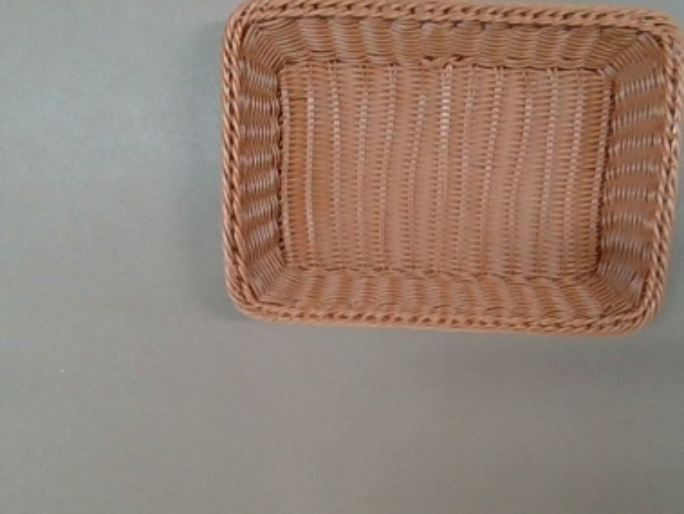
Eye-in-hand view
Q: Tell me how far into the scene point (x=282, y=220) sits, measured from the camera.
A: Around 61.1 cm
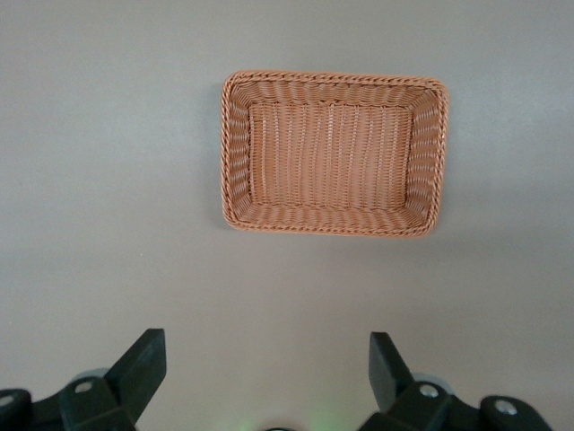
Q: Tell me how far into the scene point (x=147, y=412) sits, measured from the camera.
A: Around 70.3 cm
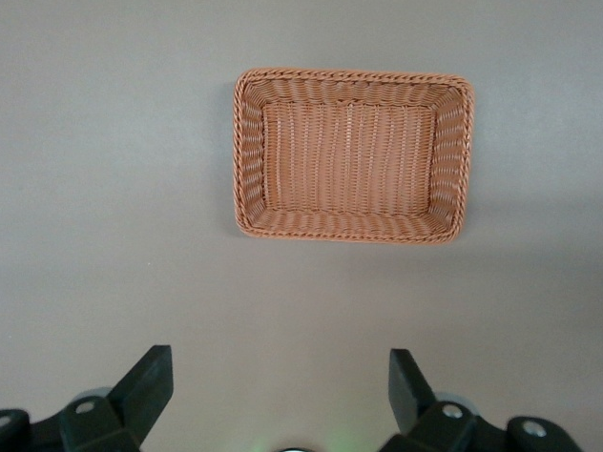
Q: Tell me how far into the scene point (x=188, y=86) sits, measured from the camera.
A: Around 59.7 cm
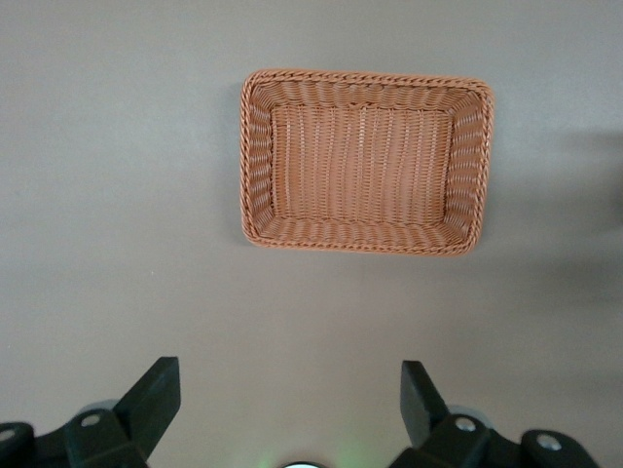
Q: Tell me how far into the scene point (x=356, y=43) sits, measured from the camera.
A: Around 55.7 cm
